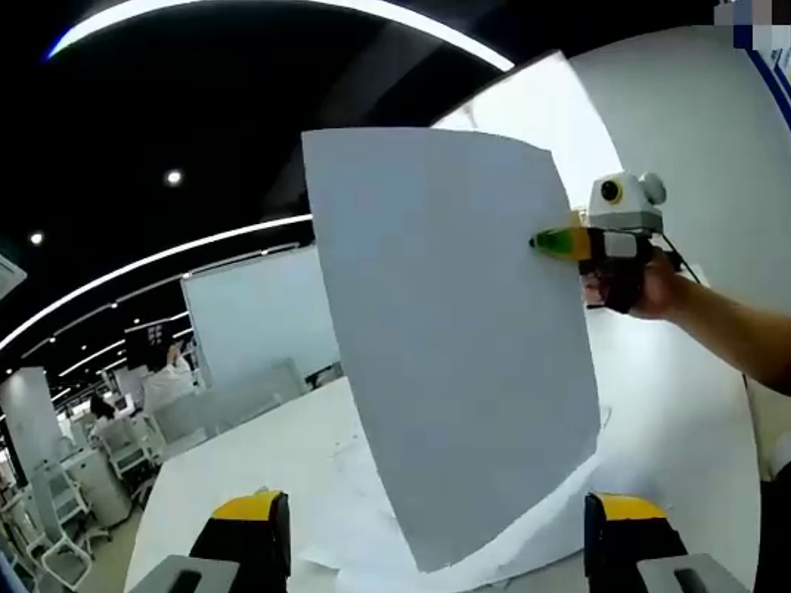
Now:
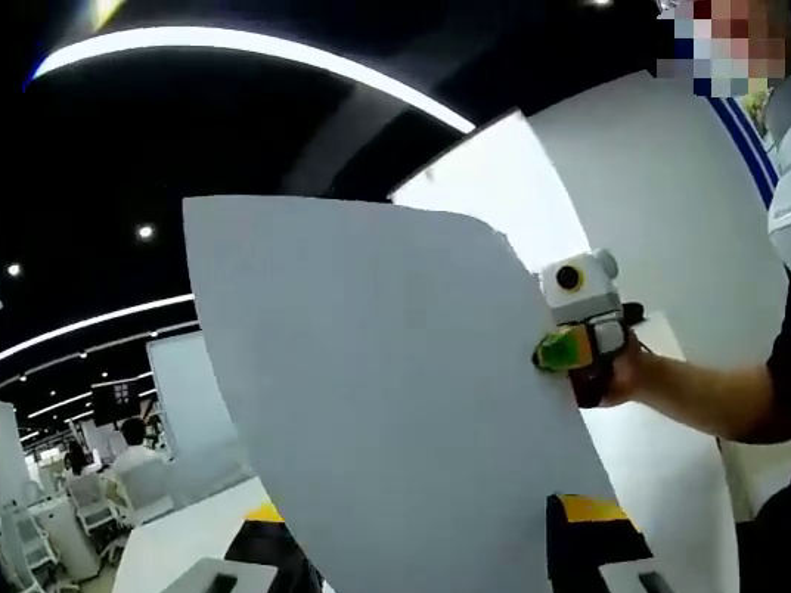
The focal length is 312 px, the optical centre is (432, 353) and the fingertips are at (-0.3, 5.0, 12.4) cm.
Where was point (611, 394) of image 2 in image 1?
[641, 307]
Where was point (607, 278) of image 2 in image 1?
[646, 200]
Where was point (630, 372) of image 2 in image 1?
[663, 291]
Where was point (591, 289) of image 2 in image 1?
[628, 205]
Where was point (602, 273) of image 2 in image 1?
[641, 194]
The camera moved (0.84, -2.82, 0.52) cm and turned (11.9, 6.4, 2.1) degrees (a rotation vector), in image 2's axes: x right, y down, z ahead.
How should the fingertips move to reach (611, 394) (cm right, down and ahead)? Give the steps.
In image 1: (641, 307)
Lens distortion: too large to triangulate
Estimated depth ≈ 28.9 cm
Right of the camera ≈ 19.0 cm
Down from the camera ≈ 4.4 cm
Offset = (right, down, depth) - fingertips = (19.0, 4.4, 28.9) - (-0.3, 5.0, 12.4) = (19.3, -0.6, 16.5) cm
Would the fingertips close on that exact spot? no
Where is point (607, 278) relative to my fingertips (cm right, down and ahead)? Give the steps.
In image 1: (646, 200)
Lens distortion: too large to triangulate
Estimated depth ≈ 25.9 cm
Right of the camera ≈ 16.8 cm
Down from the camera ≈ -7.2 cm
Offset = (right, down, depth) - fingertips = (16.8, -7.2, 25.9) - (-0.3, 5.0, 12.4) = (17.1, -12.2, 13.5) cm
Would the fingertips close on that exact spot? no
